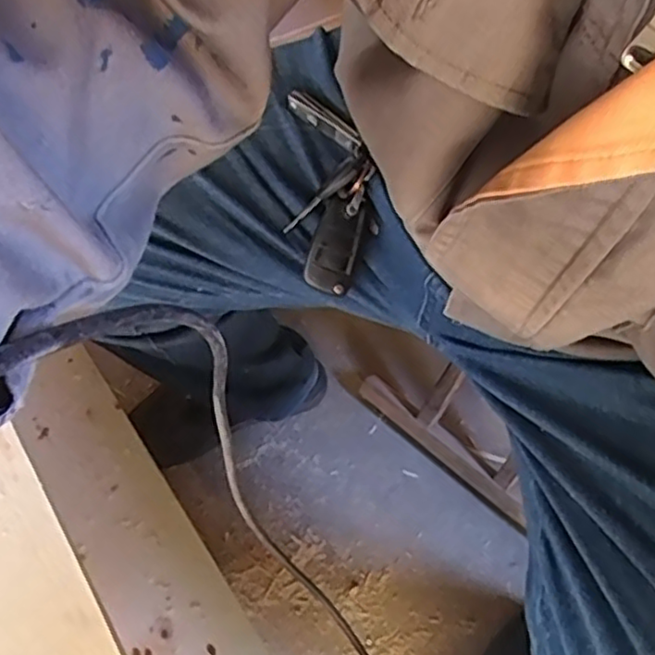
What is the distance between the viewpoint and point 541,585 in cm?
38.8

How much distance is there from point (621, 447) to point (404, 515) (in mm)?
450

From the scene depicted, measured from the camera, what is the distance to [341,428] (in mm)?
865

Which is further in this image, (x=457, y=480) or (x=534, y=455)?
(x=457, y=480)

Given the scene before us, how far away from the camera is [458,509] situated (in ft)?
2.576

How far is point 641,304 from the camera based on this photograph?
24.2 centimetres

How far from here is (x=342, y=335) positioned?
934 millimetres

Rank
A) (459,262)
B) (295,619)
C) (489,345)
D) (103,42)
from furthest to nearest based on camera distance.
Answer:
1. (295,619)
2. (489,345)
3. (459,262)
4. (103,42)

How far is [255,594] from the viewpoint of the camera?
0.757m

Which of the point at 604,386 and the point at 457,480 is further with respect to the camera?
the point at 457,480

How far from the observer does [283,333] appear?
2.596ft

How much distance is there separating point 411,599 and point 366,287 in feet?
1.371

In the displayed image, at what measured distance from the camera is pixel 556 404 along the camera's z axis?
0.406 meters

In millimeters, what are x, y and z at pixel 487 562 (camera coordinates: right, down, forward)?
(177, 260, 755)

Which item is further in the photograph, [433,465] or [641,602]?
[433,465]

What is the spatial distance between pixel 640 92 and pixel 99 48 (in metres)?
0.145

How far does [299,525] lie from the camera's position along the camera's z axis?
31.29 inches

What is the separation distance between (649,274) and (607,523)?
16.5 cm

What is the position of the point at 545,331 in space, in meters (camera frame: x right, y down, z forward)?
(0.090, 0.002, 0.280)

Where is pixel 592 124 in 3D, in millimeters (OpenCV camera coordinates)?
(72, -55, 185)

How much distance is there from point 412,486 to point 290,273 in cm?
40.4

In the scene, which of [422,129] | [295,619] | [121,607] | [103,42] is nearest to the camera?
[103,42]

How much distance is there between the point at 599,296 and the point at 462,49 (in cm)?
10.1
